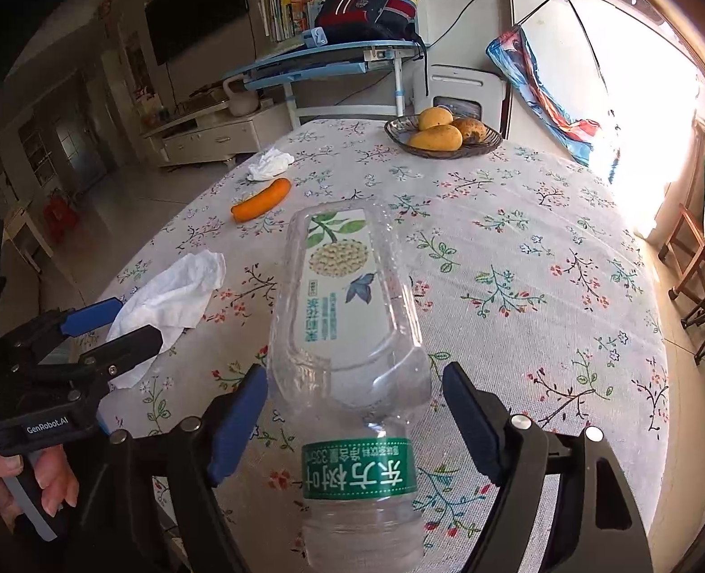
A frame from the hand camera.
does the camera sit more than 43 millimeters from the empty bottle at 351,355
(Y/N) Y
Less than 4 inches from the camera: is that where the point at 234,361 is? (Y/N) N
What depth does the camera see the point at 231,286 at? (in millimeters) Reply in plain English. From the viewpoint of this photo, the point at 231,286 is 186 millimeters away.
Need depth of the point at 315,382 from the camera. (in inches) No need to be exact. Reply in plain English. From where the picture was taken, the point at 315,382 is about 3 inches away.
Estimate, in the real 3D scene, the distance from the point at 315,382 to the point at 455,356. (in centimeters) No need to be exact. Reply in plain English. The direct distance between the point at 315,382 and the point at 455,356 works out to 8 centimeters.
